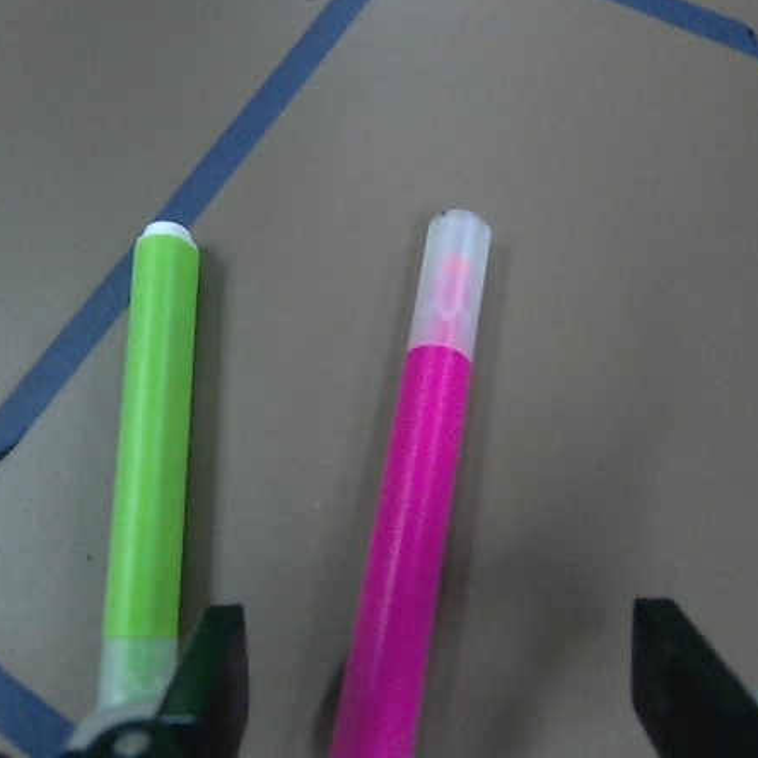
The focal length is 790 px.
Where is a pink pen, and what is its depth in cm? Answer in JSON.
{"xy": [410, 552], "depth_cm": 16.7}
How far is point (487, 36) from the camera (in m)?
0.23
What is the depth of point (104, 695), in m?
0.16
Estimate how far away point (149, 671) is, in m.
0.16
